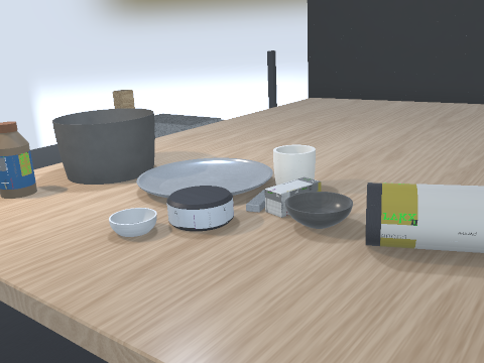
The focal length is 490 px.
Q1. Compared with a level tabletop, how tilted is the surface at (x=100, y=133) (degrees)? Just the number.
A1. 88

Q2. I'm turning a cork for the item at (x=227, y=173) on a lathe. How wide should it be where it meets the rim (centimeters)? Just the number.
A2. 20.9

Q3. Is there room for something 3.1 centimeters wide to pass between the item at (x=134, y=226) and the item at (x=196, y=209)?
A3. No.

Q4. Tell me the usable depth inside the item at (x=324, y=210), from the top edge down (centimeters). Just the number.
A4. 2.4

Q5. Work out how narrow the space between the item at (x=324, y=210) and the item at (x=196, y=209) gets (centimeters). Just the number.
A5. 6.7

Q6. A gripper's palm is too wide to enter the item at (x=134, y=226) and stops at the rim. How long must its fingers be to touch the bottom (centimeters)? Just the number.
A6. 1.7

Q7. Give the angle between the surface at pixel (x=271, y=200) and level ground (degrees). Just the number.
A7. 90

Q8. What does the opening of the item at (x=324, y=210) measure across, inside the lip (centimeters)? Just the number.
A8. 7.7

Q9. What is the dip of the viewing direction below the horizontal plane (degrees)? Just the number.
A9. 17

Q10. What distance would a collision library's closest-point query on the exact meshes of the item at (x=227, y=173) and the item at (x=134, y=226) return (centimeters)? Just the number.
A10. 5.9

